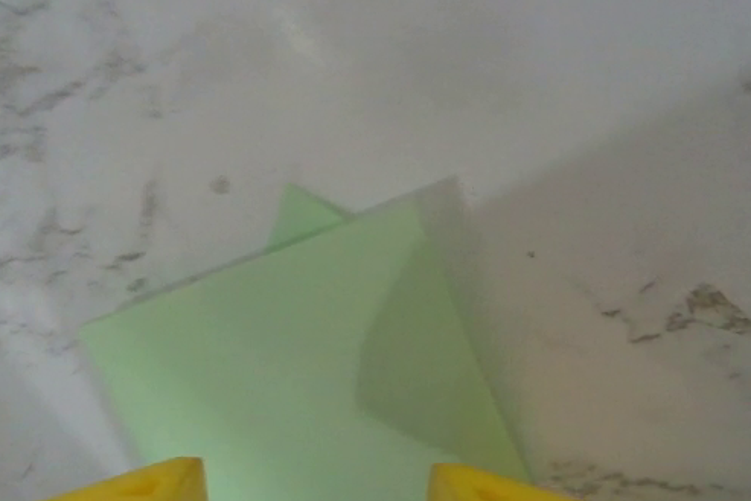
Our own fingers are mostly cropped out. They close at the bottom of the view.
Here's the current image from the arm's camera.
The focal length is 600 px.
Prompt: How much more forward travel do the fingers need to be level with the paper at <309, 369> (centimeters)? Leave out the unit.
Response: 3.0

